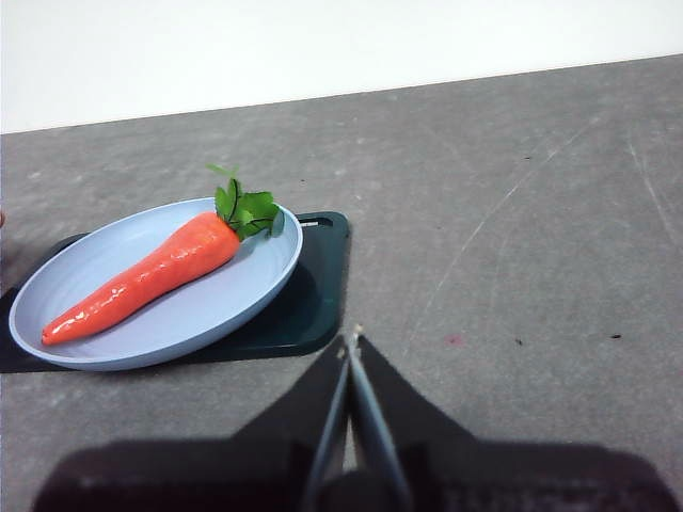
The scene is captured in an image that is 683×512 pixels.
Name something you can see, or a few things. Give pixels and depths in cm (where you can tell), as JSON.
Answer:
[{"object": "blue plate", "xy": [229, 316]}, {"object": "dark tray", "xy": [315, 308], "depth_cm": 31.6}]

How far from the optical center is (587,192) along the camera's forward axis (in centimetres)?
39.8

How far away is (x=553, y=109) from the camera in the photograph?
1.839 ft

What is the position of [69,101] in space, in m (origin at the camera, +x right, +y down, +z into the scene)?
(-0.440, -0.241, 0.760)

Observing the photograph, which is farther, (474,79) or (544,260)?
(474,79)

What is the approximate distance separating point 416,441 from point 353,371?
33 millimetres

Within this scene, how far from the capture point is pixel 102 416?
0.899 ft

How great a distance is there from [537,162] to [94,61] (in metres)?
0.652

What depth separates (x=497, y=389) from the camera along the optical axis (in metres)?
0.252

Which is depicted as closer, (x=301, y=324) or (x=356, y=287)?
(x=301, y=324)

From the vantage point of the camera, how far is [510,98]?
0.609 meters

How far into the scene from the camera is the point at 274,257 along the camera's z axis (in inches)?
14.24

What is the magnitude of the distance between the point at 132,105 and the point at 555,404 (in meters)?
0.747

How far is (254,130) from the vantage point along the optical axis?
2.118 ft

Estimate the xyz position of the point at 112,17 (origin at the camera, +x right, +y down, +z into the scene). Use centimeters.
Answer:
(-33.7, -33.7, 68.5)

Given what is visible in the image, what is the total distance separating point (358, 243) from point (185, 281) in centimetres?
13.3

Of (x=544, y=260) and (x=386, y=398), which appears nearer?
(x=386, y=398)

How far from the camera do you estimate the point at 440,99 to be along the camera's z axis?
0.647 meters
